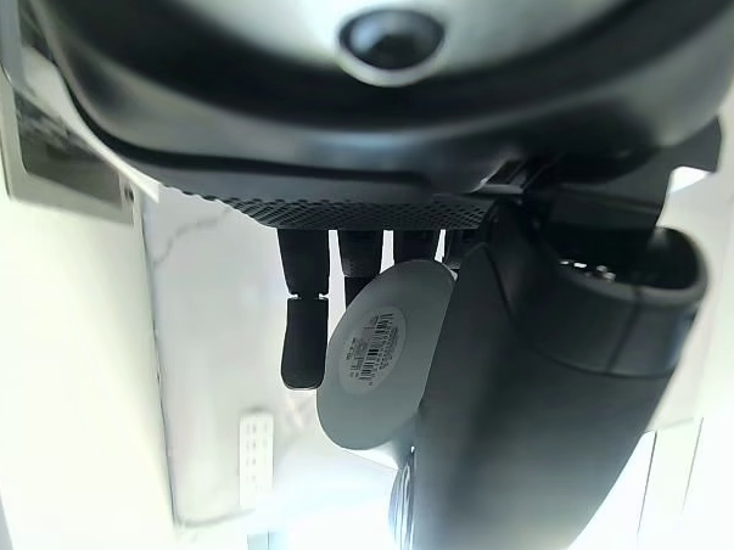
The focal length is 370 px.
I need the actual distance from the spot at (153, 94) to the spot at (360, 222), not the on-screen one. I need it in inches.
3.3
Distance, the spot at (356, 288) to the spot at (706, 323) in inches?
52.8
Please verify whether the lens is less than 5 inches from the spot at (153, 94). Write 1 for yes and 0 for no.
1
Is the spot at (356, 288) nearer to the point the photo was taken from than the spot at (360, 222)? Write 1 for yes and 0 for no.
0
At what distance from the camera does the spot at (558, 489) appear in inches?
2.4
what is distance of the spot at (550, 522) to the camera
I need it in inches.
2.5
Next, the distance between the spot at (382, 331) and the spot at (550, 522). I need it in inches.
2.7
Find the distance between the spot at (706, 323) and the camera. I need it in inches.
40.7
